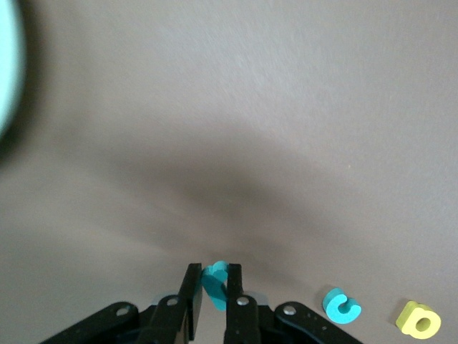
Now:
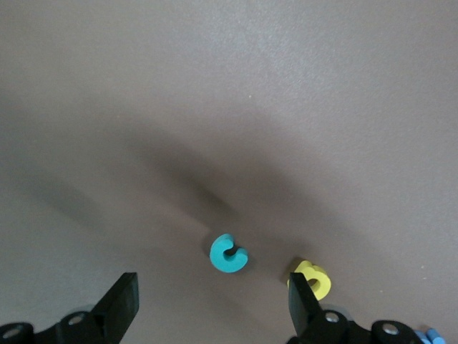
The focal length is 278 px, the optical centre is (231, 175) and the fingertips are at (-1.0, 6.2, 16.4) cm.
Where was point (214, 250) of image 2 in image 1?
[329, 306]
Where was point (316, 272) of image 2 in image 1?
[426, 311]
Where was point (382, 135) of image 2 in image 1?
out of view
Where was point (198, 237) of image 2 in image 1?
[310, 295]
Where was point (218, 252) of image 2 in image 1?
[334, 307]
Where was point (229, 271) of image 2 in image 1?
[346, 322]
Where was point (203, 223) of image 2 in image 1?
[314, 282]
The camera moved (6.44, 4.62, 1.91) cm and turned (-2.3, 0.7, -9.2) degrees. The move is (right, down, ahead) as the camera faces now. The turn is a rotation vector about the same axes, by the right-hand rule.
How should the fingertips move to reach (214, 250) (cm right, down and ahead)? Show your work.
In image 1: (329, 306)
Lens distortion: small
Corrected for the turn = (329, 306) rotated by (2.3, -0.7, 9.2) degrees = (303, 305)
Parallax in x = 303 − 214 = 89 px
Pixels from centre = 303 − 231 = 72 px
Depth = (focal length × move right − pixels from centre × move ahead) / parallax = (278 × 6.44 − 72 × 1.91) / 89 = (1790.32 − 137.52) / 89 = 1652.8 / 89 = 18.6 cm
Right of the camera = (x − centre x) × depth / focal length = (214 − 231) × 18.6 / 278 = -1.1 cm
Down from the camera = (y − centre y) × depth / focal length = (250 − 175) × 18.6 / 278 = 5.0 cm
Offset = (right, down, depth) − fingertips = (-1.1, 5.0, 18.6) − (-1.0, 6.2, 16.4) = (-0.1, -1.2, 2.2) cm
Between the fingers? no
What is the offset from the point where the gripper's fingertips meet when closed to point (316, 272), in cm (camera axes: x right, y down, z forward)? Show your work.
In image 1: (426, 311)
Lens distortion: small
Corrected for the turn = (426, 311) rotated by (2.3, -0.7, 9.2) degrees = (394, 325)
Parallax in x = 394 − 316 = 78 px
Pixels from centre = 394 − 231 = 163 px
Depth = (focal length × move right − pixels from centre × move ahead) / parallax = (278 × 6.44 − 163 × 1.91) / 78 = (1790.32 − 311.33) / 78 = 1478.99 / 78 = 19.0 cm
Right of the camera = (x − centre x) × depth / focal length = (316 − 231) × 19.0 / 278 = 5.8 cm
Down from the camera = (y − centre y) × depth / focal length = (272 − 175) × 19.0 / 278 = 6.6 cm
Offset = (right, down, depth) − fingertips = (5.8, 6.6, 19.0) − (-1.0, 6.2, 16.4) = (6.8, 0.4, 2.6) cm
Between the fingers? no
